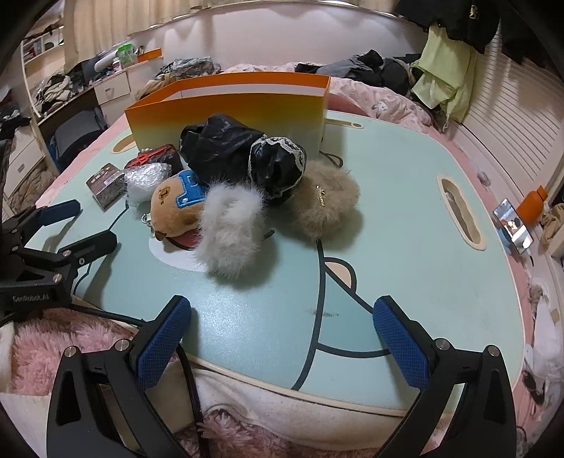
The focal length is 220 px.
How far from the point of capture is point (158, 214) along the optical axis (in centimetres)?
12.5

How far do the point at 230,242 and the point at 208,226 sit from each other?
0.015 meters

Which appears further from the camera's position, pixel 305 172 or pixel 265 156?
pixel 305 172

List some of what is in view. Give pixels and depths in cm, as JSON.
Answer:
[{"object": "black bag", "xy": [226, 148], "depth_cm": 11.4}]

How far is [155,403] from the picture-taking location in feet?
0.240

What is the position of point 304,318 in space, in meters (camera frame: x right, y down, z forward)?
(0.013, 0.043, 0.109)

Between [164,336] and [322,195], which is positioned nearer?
[164,336]

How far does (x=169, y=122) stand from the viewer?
18.8cm

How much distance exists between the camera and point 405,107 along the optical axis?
55.8cm

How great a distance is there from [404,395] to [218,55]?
5.671 feet

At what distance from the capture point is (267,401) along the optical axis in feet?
0.265

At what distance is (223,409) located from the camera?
0.254 feet

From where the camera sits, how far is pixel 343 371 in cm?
9.0

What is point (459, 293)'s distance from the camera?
0.112m

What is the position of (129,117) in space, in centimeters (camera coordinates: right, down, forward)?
(-18.1, -14.2, 18.2)

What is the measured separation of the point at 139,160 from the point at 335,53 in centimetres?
147.9

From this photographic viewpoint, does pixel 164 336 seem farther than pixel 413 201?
No

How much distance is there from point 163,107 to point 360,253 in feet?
0.750
